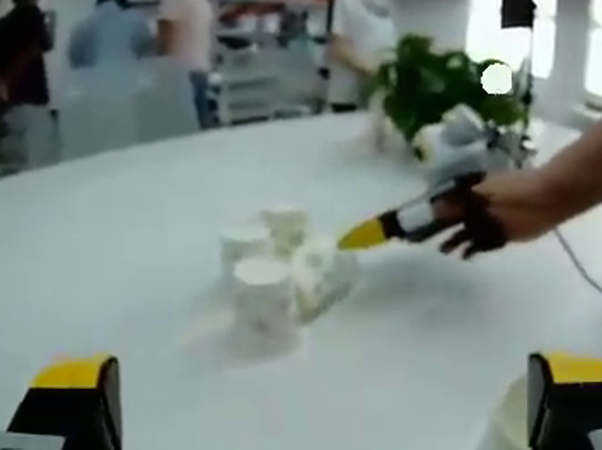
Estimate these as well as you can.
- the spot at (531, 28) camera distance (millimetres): 1575
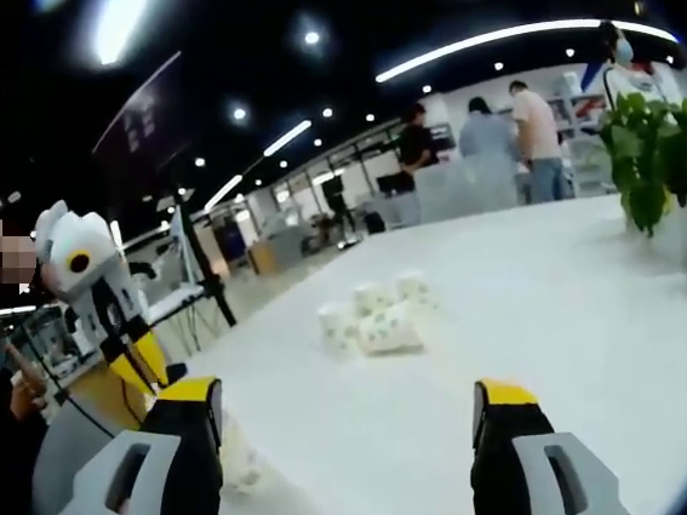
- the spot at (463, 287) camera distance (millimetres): 460
